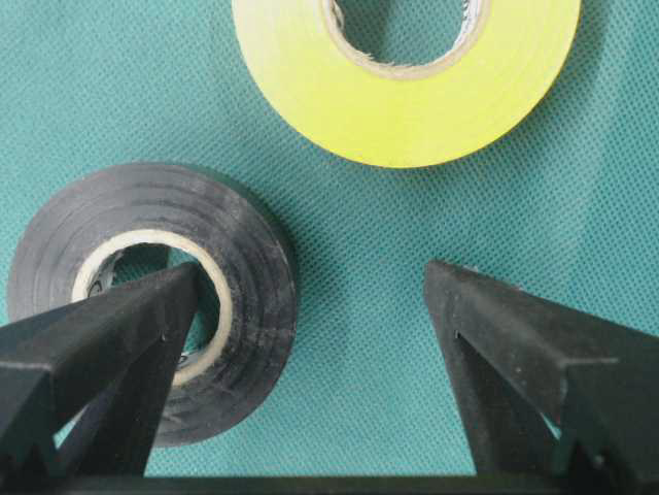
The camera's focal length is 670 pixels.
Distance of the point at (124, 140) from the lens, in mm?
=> 157 mm
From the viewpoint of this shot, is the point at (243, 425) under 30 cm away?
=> yes
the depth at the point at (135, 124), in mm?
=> 156 mm
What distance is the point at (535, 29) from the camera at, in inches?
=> 5.3 in
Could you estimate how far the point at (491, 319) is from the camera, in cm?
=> 11.8 cm
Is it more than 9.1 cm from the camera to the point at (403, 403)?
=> yes
